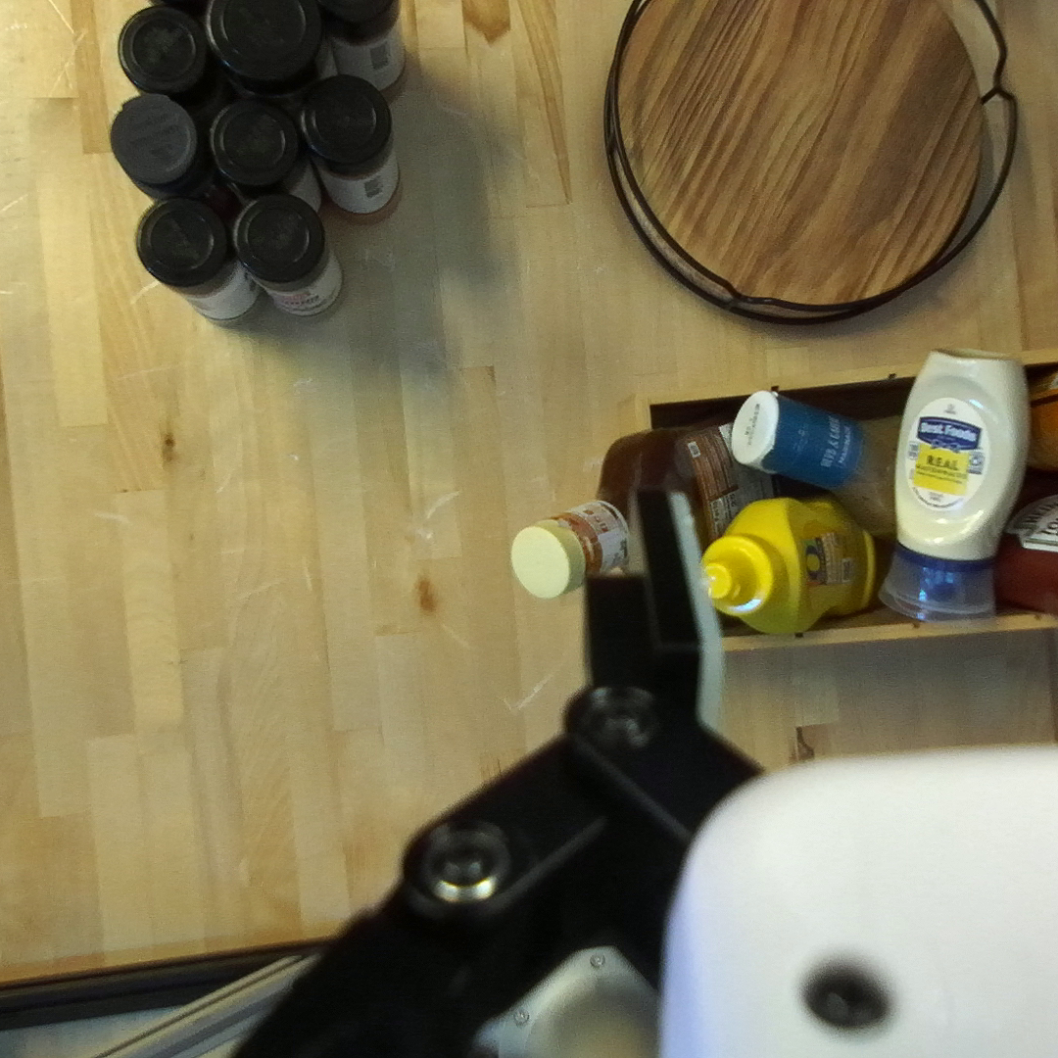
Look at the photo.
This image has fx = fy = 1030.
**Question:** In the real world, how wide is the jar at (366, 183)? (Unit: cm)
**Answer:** 3.9 cm

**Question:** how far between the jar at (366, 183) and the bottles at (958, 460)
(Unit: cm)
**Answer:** 33.7 cm

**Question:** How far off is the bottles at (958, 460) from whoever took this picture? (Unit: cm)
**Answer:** 51.4 cm

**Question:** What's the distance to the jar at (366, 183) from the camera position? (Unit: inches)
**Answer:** 21.4 in

